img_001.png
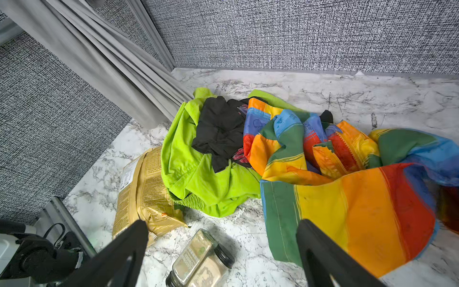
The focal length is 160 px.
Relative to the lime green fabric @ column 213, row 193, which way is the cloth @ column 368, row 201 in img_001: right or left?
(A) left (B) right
B
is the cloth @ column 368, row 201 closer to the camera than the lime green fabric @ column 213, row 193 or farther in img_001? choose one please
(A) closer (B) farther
A
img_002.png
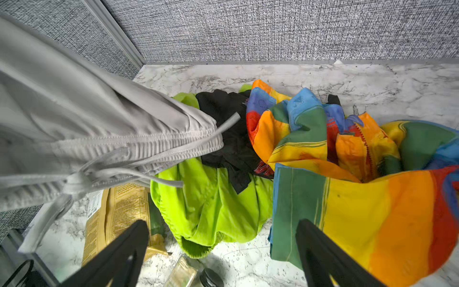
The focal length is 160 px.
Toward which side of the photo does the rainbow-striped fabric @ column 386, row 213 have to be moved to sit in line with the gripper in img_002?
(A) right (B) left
B
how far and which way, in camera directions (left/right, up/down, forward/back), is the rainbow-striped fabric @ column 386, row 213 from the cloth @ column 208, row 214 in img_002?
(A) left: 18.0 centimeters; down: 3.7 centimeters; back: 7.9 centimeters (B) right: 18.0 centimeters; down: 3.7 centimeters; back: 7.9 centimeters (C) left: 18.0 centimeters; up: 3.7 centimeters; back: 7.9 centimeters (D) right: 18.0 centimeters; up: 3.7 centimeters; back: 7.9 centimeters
D
